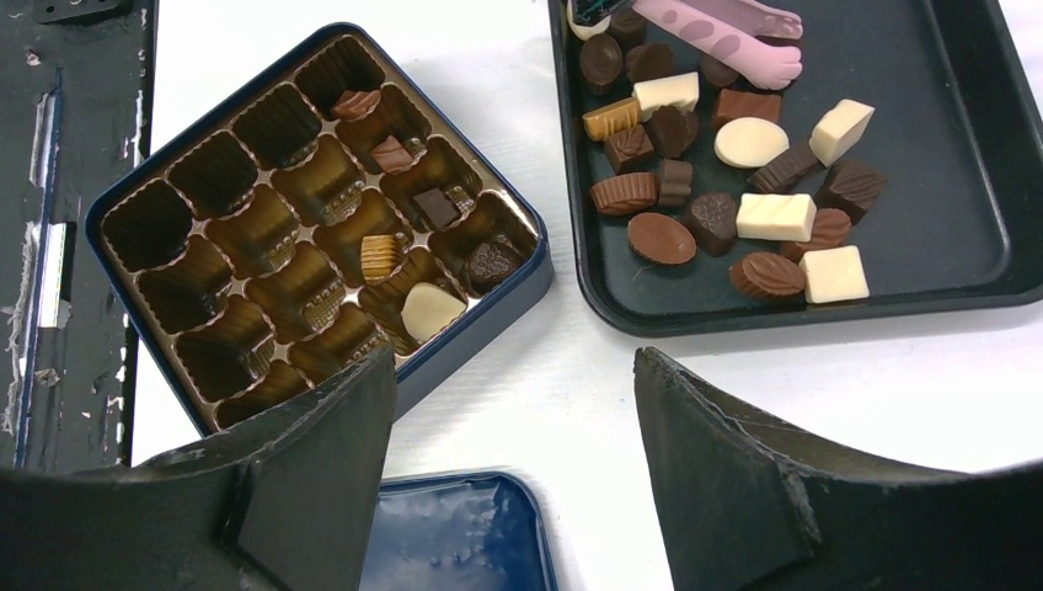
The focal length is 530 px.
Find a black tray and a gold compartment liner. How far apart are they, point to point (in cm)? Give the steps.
Black tray: at (914, 56), depth ≈ 31.0 cm
Gold compartment liner: at (229, 251), depth ≈ 28.5 cm
Gap in the image plane ≈ 40.6 cm
Depth gap = 31.0 − 28.5 = 2.5 cm
Total distance = √(gap in the image plane² + depth gap²) = √(40.6² + 2.5²) = 40.7 cm
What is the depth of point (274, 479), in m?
0.075
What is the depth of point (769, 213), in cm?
27.3
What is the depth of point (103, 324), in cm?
32.3
